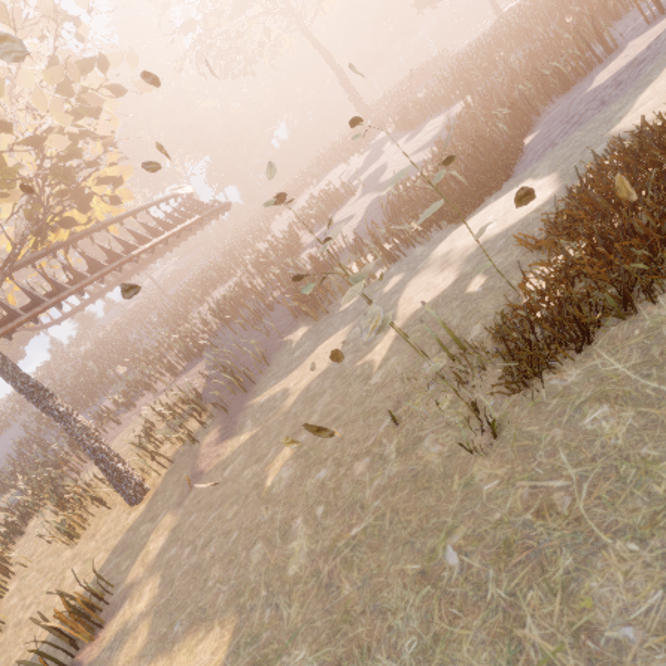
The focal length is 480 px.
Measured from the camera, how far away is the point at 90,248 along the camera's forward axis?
1847 inches

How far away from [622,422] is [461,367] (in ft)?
7.38

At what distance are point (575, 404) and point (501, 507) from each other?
3.77ft

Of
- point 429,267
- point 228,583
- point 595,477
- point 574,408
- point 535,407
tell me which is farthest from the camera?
point 429,267

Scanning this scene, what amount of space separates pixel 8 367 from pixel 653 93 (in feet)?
56.2

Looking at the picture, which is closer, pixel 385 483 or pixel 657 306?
pixel 657 306

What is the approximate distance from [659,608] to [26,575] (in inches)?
787

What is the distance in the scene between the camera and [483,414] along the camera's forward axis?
5175 millimetres

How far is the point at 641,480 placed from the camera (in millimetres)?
3337

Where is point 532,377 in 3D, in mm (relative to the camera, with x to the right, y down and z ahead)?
(2046, 481, 4947)

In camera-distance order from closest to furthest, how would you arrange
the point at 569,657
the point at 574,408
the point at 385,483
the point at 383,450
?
the point at 569,657
the point at 574,408
the point at 385,483
the point at 383,450

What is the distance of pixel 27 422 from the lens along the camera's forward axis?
1603 inches

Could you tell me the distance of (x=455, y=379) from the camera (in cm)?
622

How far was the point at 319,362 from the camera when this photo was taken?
1251 centimetres

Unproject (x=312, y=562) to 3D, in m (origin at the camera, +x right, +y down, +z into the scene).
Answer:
(-0.25, 2.73, 5.46)

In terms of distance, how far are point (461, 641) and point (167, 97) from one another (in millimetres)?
75085

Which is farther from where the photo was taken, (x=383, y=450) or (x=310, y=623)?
(x=383, y=450)

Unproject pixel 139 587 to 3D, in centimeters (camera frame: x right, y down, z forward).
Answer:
(-414, 546, 970)

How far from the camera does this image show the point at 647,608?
109 inches

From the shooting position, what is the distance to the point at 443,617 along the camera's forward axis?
366 cm

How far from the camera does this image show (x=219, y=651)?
213 inches

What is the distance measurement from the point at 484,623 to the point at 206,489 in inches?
362

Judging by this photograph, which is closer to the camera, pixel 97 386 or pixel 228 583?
pixel 228 583
